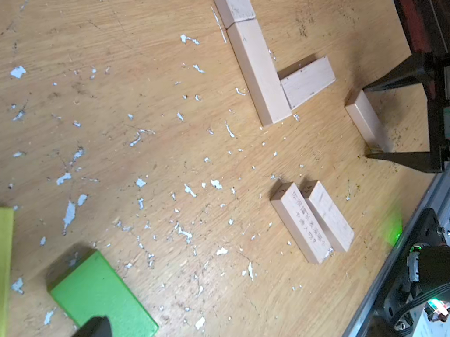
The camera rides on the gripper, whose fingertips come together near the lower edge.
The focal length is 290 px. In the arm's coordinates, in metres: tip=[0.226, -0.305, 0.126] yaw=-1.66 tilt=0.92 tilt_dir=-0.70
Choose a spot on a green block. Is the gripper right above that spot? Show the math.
Green block: pixel (90, 293)
Spot straight below the gripper: (127, 291)
Gap right in the image: about -0.020 m
Gap up in the image: about 0.001 m
Image right, in the arm's axes = (cos(yaw), sin(yaw)) = (cos(-1.66), sin(-1.66)) = (-0.089, -0.996)
Image up, in the arm's axes = (-sin(yaw), cos(yaw)) = (0.996, -0.089)
Move = gap right * image right + gap up * image up = -0.020 * (-0.089, -0.996) + 0.001 * (0.996, -0.089) = (0.003, 0.020) m
Target = tip + move = (0.226, -0.305) + (0.003, 0.020) = (0.229, -0.285) m
Distance to move = sqrt(0.003^2 + 0.020^2) = 0.02022 m
Lined up (within 0.02 m)? 0.02022 >= 0.02, so no
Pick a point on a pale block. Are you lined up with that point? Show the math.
Pale block: pixel (335, 226)
Spot straight below the gripper: (127, 291)
Gap right in the image: about 0.206 m
Gap up in the image: about 0.041 m
Image right, in the arm's axes = (cos(yaw), sin(yaw)) = (cos(-1.66), sin(-1.66)) = (-0.089, -0.996)
Image up, in the arm's axes = (-sin(yaw), cos(yaw)) = (0.996, -0.089)
Move = gap right * image right + gap up * image up = 0.206 * (-0.089, -0.996) + 0.041 * (0.996, -0.089) = (0.023, -0.209) m
Target = tip + move = (0.226, -0.305) + (0.023, -0.209) = (0.249, -0.514) m
Distance to move = sqrt(0.023^2 + (-0.209)^2) = 0.210 m
Lined up (within 0.02 m)? 0.210 >= 0.02, so no
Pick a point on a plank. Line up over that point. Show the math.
Plank: pixel (312, 78)
Spot straight below the gripper: (127, 291)
Gap right in the image: about 0.181 m
Gap up in the image: about 0.185 m
Image right, in the arm's axes = (cos(yaw), sin(yaw)) = (cos(-1.66), sin(-1.66)) = (-0.089, -0.996)
Image up, in the arm's axes = (-sin(yaw), cos(yaw)) = (0.996, -0.089)
Move = gap right * image right + gap up * image up = 0.181 * (-0.089, -0.996) + 0.185 * (0.996, -0.089) = (0.168, -0.197) m
Target = tip + move = (0.226, -0.305) + (0.168, -0.197) = (0.394, -0.502) m
Distance to move = sqrt(0.168^2 + (-0.197)^2) = 0.259 m
Already lined up (within 0.02 m)? 0.259 >= 0.02, so no
